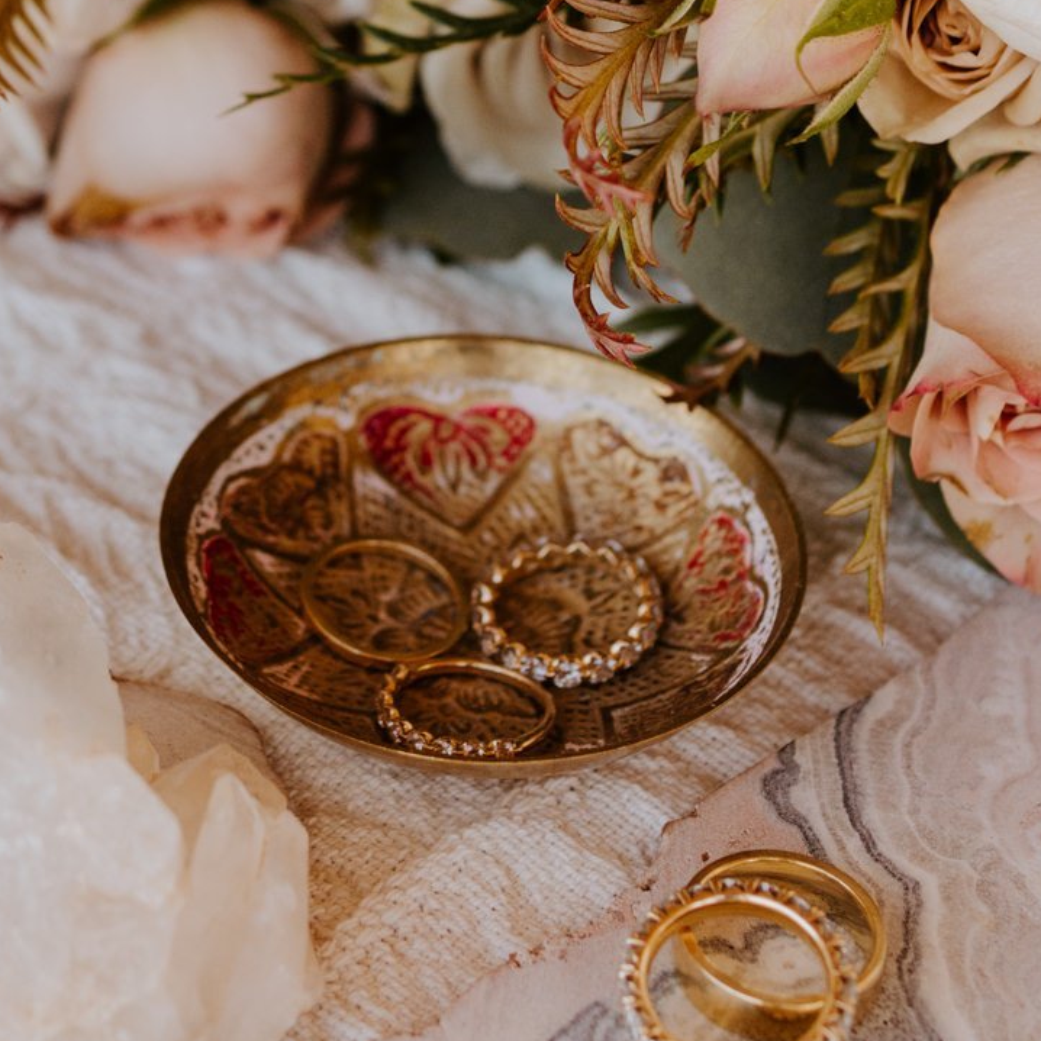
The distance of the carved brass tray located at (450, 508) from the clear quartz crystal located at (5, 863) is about 0.090 m.
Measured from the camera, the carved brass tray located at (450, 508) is 0.461 m away.
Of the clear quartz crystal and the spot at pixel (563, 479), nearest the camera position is the clear quartz crystal.
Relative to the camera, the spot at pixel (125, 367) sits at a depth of 0.500 m.
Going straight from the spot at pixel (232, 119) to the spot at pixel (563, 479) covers 0.061 m.
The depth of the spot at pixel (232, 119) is 0.493 m.
